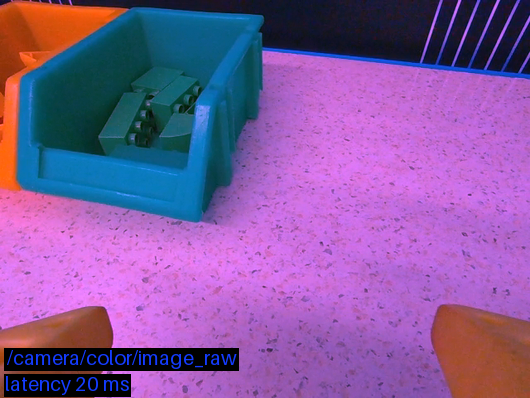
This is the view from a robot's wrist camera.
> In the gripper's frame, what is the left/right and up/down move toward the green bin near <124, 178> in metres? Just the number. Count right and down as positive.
[-0.085, 0.000]
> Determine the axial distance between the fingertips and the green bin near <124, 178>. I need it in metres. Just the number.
0.109
